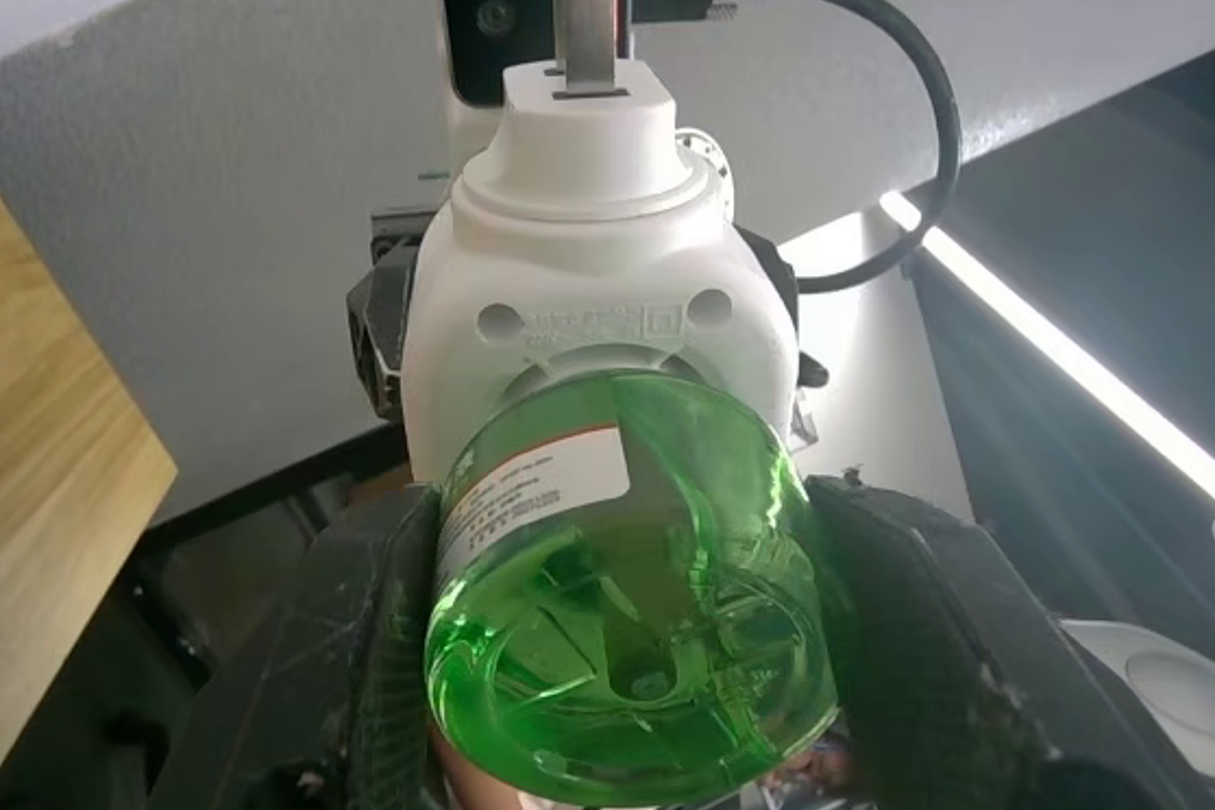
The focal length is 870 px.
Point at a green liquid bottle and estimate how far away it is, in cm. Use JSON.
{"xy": [628, 656], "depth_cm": 8.5}
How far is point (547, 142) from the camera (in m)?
0.10
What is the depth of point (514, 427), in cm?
9.6
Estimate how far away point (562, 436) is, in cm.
9.1
